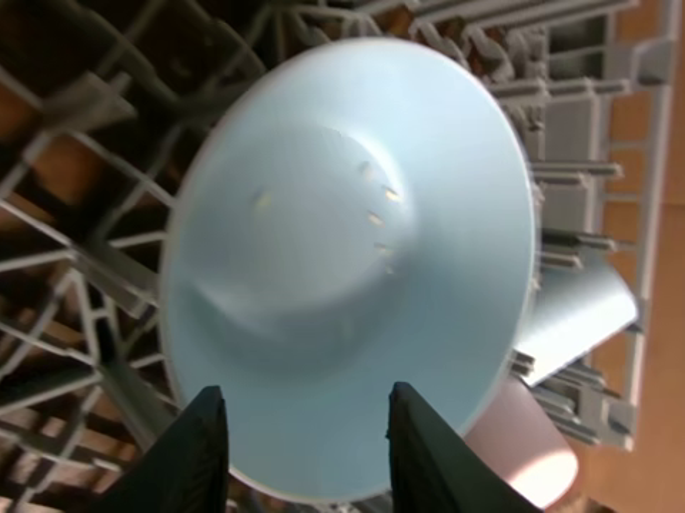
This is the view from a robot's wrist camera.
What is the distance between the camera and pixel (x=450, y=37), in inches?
12.1 inches
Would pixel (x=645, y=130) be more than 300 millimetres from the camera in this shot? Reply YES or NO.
YES
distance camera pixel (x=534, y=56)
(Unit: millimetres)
371 millimetres
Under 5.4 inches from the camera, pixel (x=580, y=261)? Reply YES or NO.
NO
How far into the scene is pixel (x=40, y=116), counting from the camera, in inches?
6.7 inches
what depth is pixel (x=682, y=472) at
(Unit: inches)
22.3 inches
